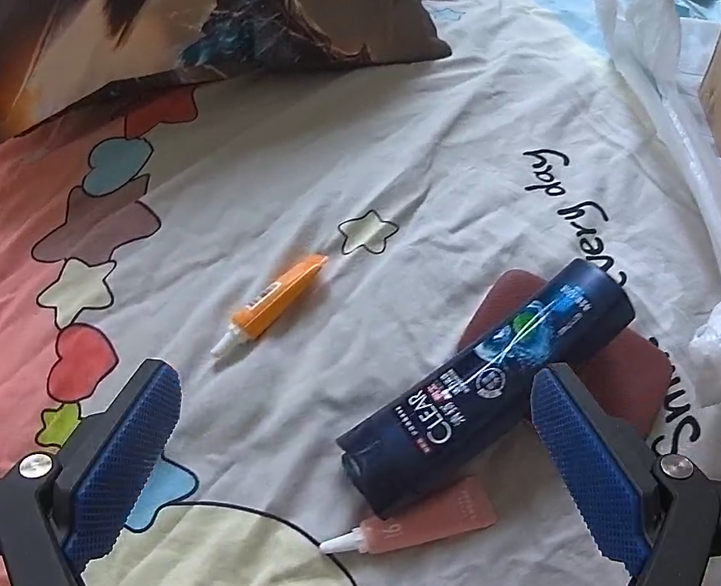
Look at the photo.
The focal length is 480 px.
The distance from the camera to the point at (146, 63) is 29.4 centimetres.
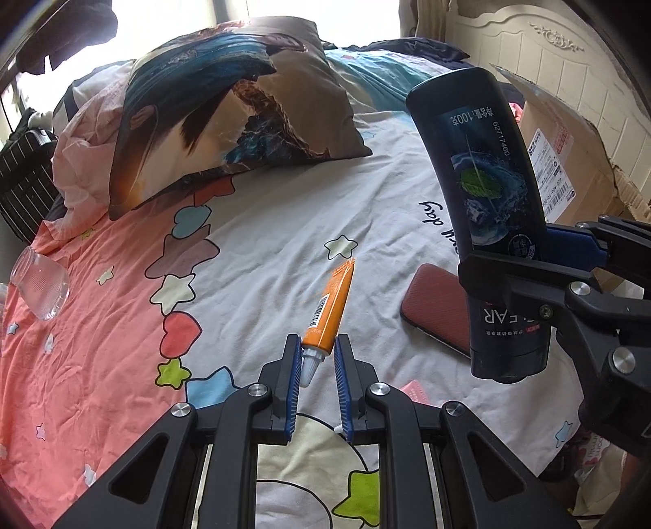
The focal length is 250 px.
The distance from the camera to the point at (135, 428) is 15.5 centimetres.
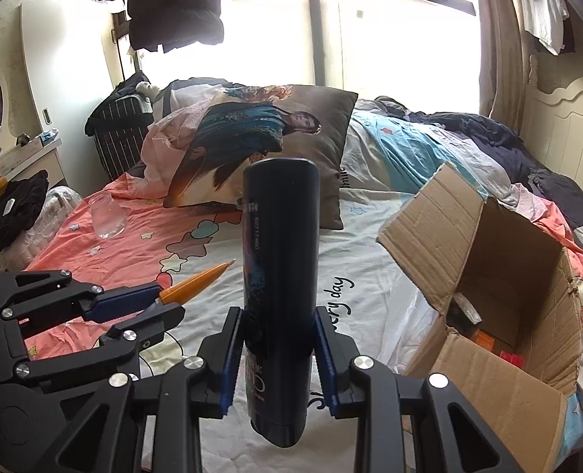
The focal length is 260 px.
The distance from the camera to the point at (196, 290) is 15.3 centimetres.
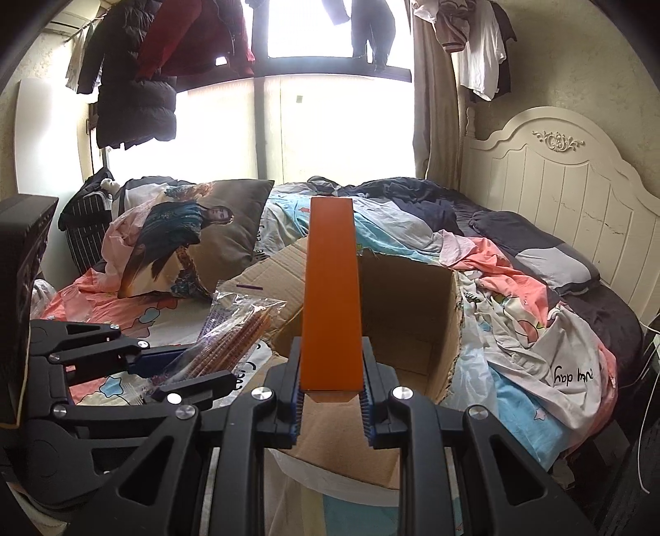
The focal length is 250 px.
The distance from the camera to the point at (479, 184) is 132.3 centimetres.
